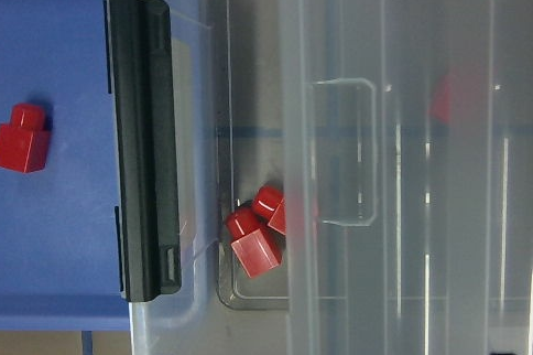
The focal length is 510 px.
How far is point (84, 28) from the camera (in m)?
0.450
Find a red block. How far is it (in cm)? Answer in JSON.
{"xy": [22, 138], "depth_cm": 44.6}
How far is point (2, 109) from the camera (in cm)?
46.1
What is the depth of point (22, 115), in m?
0.447
